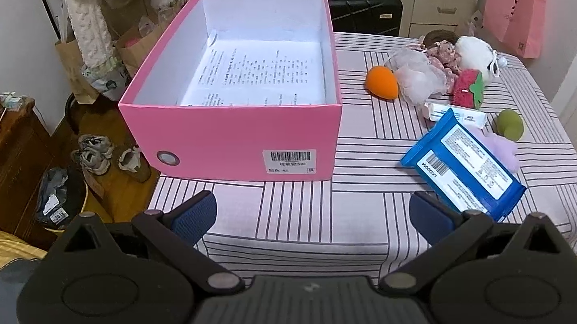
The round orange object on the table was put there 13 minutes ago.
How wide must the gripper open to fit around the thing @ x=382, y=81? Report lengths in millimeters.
roughly 48mm
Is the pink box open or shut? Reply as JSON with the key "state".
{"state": "open"}
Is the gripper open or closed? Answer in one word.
Open
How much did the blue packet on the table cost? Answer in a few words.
Can't tell from the photo.
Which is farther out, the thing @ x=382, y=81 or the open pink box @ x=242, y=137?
That would be the thing @ x=382, y=81.
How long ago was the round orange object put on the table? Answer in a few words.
13 minutes ago
